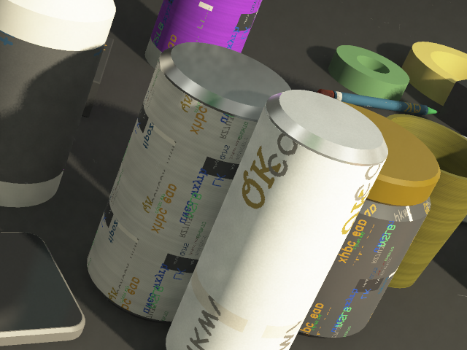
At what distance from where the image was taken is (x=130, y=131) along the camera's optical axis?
60.9 cm

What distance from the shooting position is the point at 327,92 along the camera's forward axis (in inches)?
30.44

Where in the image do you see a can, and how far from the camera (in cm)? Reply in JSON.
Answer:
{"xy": [279, 224], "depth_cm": 37.2}

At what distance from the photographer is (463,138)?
22.40 inches

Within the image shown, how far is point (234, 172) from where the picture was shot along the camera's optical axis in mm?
410

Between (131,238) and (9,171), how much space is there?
87 mm

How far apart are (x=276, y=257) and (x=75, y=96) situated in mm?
153

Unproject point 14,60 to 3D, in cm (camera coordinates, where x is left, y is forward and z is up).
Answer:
(10.4, 44.7, 5.4)

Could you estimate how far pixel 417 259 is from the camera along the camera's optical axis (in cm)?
55.0

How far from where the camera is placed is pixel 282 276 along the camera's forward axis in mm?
383

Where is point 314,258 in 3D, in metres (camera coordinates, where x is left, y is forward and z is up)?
(-0.033, 0.381, -0.034)

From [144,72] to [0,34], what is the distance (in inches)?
10.08

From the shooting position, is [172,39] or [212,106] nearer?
[212,106]

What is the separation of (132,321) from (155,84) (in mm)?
115

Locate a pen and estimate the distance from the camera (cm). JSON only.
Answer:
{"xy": [379, 103], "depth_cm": 80.1}

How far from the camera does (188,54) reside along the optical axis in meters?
0.42

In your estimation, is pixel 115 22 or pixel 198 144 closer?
pixel 198 144

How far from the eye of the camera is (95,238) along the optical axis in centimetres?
45.8

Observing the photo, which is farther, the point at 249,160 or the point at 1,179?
the point at 1,179
